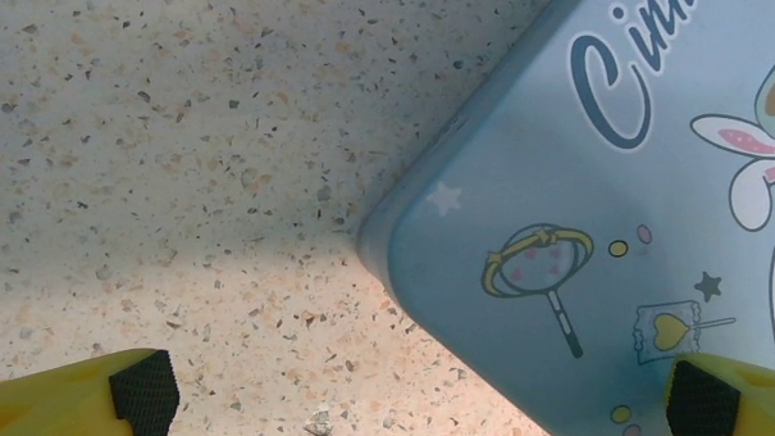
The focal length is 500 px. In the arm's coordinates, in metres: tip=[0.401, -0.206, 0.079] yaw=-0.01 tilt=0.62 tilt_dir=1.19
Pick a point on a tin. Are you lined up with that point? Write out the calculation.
Tin: pixel (577, 272)
Spot straight below the gripper: (365, 323)
Error right in the picture ≈ 0.029 m
Error up in the picture ≈ 0.019 m
Picture right, in the arm's axes = (cos(yaw), sin(yaw)) = (cos(-0.01), sin(-0.01)) = (1.000, -0.010)
Picture up, in the arm's axes = (-sin(yaw), cos(yaw)) = (0.010, 1.000)
Move = error right × picture right + error up × picture up = 0.029 × (1.000, -0.010) + 0.019 × (0.010, 1.000) = (0.029, 0.019) m
Target = tip + move = (0.401, -0.206) + (0.029, 0.019) = (0.430, -0.187) m
Distance to move = √(0.029² + 0.019²) = 0.035 m
Lined up (within 0.02 m)? 0.035 ≥ 0.02, so no
